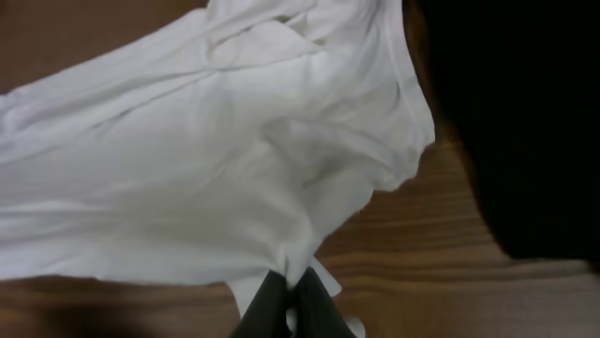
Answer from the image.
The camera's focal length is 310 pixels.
For pixel [105, 287] versus pixel [361, 92], the deeper object is pixel [105, 287].
In this image, the depth of pixel [413, 299] is roughly 312 millimeters.
Measured in 3D, the distance from the white cloth near [216, 161] to pixel [105, 287] is 225 millimeters.
The range from the camera to pixel [593, 272] is 281 millimeters.
